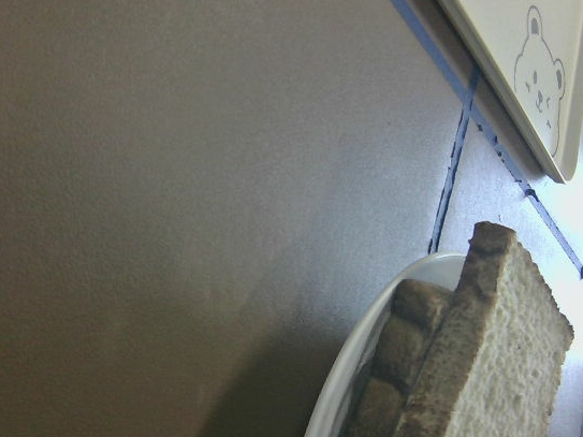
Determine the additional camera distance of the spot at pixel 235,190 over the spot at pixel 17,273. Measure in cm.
4.8 centimetres
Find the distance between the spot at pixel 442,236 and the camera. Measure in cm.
28.1 centimetres
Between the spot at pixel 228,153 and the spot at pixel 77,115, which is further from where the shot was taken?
The spot at pixel 228,153
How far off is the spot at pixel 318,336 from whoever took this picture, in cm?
20.4 centimetres
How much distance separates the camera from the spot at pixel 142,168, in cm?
14.5 centimetres
